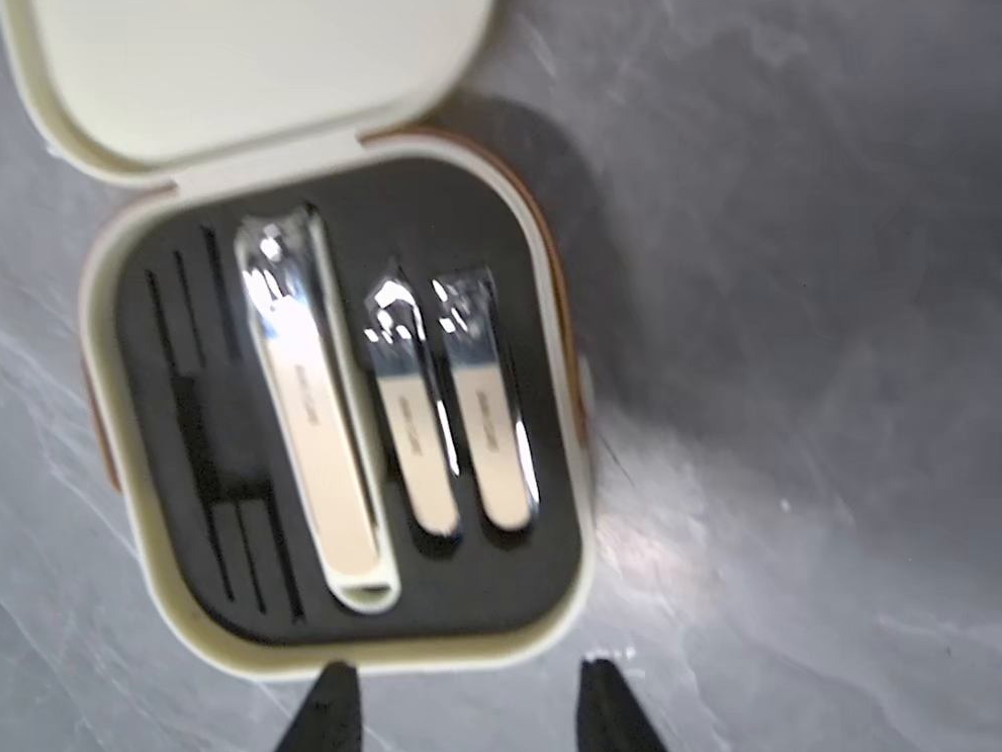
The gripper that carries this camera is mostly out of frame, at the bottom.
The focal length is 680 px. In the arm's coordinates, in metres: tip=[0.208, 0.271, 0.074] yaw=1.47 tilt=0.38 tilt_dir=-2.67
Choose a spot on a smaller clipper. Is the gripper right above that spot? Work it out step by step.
Smaller clipper: pixel (495, 434)
Going straight down, the gripper lands at: (490, 536)
Gap right in the picture ≈ 0.001 m
Gap up in the picture ≈ 0.021 m
Picture right, in the arm's axes = (cos(yaw), sin(yaw)) = (cos(1.47), sin(1.47)) = (0.101, 0.995)
Picture up, in the arm's axes = (-sin(yaw), cos(yaw)) = (-0.995, 0.101)
Move = gap right × picture right + gap up × picture up = 0.001 × (0.101, 0.995) + 0.021 × (-0.995, 0.101) = (-0.021, 0.003) m
New position = tip + move = (0.208, 0.271) + (-0.021, 0.003) = (0.187, 0.274) m
Distance to move = √((-0.021)² + 0.003²) = 0.021 m
Lined up (within 0.02 m)? 0.021 ≥ 0.02, so no
